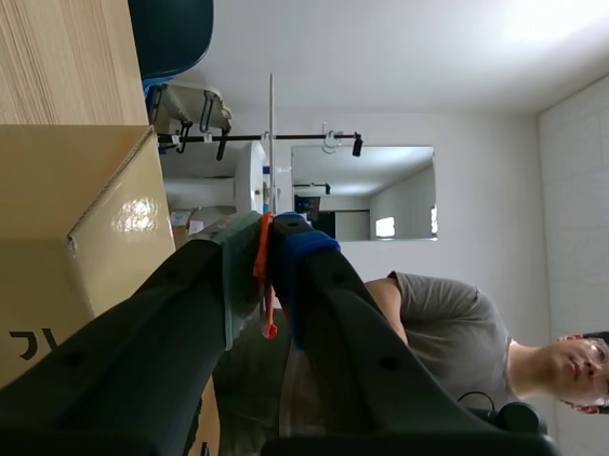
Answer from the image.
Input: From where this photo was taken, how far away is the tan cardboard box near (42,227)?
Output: 0.5 ft.
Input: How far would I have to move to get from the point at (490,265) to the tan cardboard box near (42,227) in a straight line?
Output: 8.7 ft.
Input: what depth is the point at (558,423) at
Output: 7.9 ft.
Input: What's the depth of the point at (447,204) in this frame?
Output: 8.2 ft.
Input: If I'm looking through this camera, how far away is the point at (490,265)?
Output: 8.2 ft.
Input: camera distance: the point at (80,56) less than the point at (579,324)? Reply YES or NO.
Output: YES.
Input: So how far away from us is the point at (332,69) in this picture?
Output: 6.4 ft.
